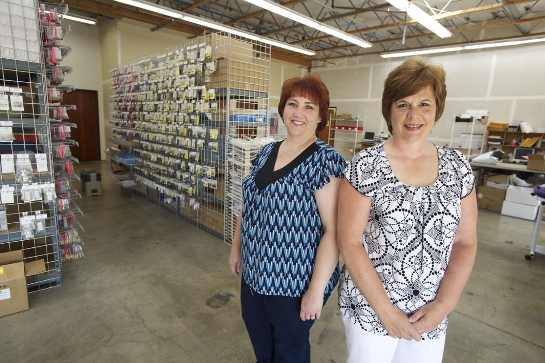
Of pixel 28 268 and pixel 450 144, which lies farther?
pixel 450 144

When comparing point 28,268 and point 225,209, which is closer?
point 28,268

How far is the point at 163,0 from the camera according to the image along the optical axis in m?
7.27

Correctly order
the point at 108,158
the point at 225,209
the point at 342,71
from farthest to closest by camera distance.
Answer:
the point at 342,71, the point at 108,158, the point at 225,209

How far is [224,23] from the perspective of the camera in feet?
29.2

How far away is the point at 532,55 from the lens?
7.85 metres

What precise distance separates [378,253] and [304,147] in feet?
1.75

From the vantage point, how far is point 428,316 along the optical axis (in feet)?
3.42

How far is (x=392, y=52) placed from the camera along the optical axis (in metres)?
8.54

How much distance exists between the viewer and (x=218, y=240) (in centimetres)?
393

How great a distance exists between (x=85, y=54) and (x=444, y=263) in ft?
37.0

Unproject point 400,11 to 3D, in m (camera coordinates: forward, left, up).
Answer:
(7.07, -3.04, 4.05)

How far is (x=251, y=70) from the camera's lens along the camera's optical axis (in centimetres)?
369

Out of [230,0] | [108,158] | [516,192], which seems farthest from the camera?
[108,158]

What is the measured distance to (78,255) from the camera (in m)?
2.97

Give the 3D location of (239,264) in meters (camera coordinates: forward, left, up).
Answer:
(1.61, 0.18, -0.45)

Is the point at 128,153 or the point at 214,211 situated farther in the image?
the point at 128,153

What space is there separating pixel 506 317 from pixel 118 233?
437cm

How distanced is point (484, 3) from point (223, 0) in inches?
251

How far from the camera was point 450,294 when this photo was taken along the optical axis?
3.49ft

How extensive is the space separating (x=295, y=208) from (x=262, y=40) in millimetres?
6622

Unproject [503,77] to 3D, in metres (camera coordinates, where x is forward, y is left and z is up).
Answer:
(8.31, -6.46, 2.91)

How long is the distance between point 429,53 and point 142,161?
8861 millimetres
